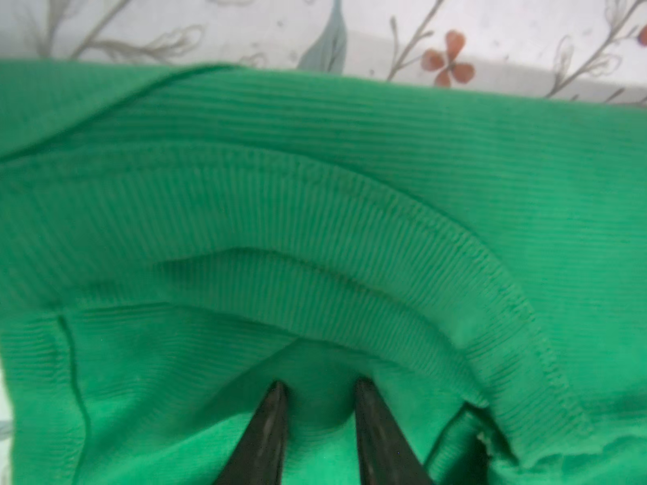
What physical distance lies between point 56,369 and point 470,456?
13.6 cm

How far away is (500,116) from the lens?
0.240 feet

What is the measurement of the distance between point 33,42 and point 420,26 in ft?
0.312

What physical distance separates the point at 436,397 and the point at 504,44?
0.333ft

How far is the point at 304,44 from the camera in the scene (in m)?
0.069

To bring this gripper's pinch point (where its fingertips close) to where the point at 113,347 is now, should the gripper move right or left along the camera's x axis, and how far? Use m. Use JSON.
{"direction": "left", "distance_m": 0.063}

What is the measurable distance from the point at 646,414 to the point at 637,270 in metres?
0.048

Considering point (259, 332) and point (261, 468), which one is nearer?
point (261, 468)

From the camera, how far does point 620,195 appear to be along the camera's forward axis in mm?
76

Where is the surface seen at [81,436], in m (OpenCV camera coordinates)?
(-0.078, 0.059, 0.089)

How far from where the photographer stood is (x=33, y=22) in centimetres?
6.4

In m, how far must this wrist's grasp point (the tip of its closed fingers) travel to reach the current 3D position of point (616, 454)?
0.106

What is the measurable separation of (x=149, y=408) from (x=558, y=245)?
0.132 metres

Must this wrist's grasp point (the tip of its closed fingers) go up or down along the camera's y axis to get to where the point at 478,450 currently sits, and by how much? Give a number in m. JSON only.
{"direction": "down", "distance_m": 0.018}

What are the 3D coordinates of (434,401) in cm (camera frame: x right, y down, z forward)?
(3.8, 5.1, 9.2)

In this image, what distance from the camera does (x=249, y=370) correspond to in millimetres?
85

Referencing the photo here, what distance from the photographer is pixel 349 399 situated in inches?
3.49

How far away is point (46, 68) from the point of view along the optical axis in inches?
2.64

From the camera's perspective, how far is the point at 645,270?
78 millimetres

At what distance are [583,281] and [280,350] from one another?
9.2cm

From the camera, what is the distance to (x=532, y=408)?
0.082 meters

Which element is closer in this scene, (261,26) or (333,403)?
(261,26)

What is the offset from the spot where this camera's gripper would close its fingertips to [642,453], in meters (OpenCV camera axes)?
(0.114, 0.021, 0.002)

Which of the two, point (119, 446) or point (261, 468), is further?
point (119, 446)

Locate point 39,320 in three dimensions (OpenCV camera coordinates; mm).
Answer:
(-76, 20, 74)
